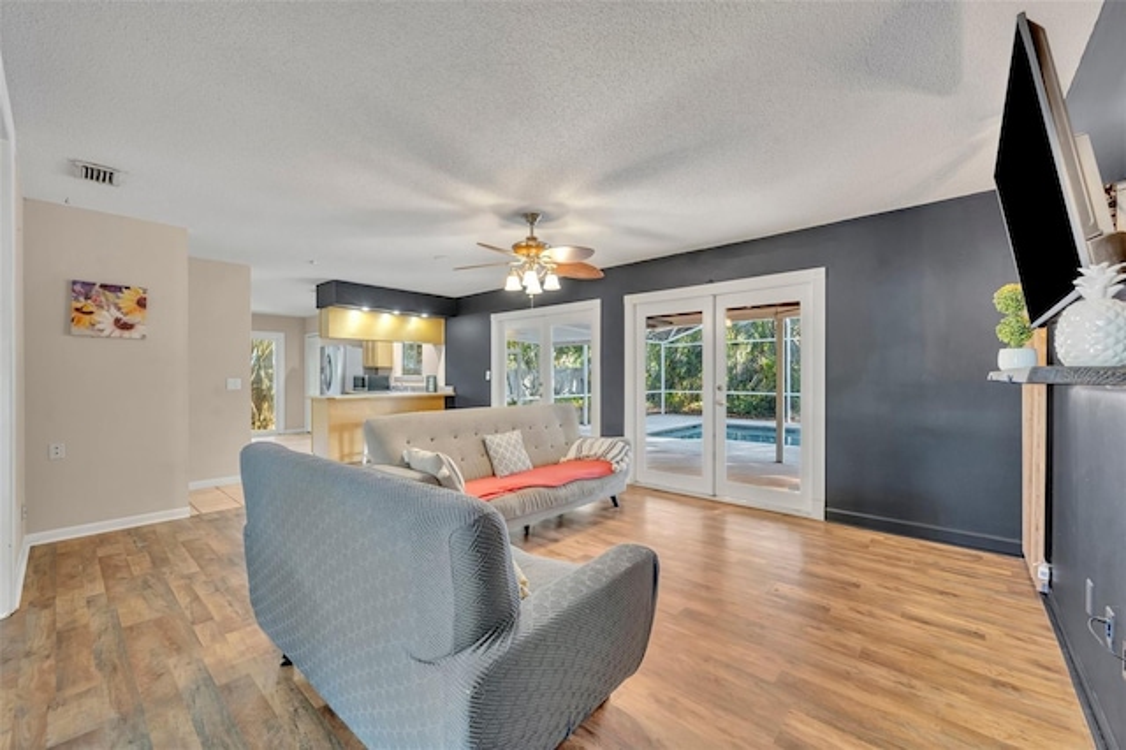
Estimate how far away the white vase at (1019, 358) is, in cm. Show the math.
Edges: (997, 359), (1037, 356)
Real span ≈ 15.4 cm
Span in pixels = √((1037 - 997)² + (359 - 356)²) = 40 px
Focal length ≈ 490 px
Depth = focal length × real span / span in pixels = 490 × 15.4 / 40 = 188.7 cm
